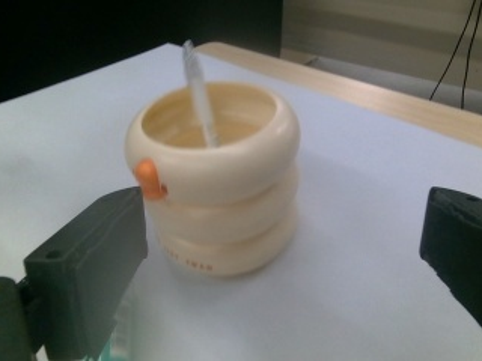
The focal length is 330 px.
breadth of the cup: 4 inches.
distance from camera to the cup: 6 inches.
